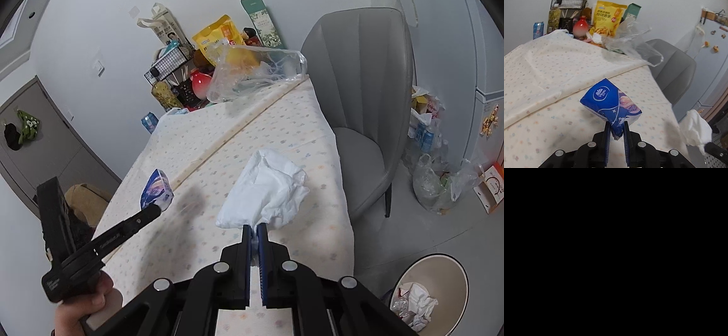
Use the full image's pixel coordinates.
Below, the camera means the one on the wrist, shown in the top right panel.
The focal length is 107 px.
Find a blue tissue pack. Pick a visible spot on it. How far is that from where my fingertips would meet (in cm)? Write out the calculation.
Where the fingertips would meet: pixel (615, 125), depth: about 13.1 cm
Blue tissue pack: pixel (610, 104), depth: about 12.5 cm
Forward = object depth - fingertip depth = 12.5 - 13.1 = -0.6 cm
Right of the fingertips: about -0.5 cm
Down from the fingertips: about -2.6 cm
Total distance = sqrt(forward^2 + right^2 + down^2) = sqrt((-0.6)^2 + (-0.5)^2 + (-2.6)^2) = 2.7 cm
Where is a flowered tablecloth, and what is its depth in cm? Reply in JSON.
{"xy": [529, 84], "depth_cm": 19.9}
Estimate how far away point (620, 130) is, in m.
0.113
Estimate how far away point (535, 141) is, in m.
0.126
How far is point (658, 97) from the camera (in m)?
0.327
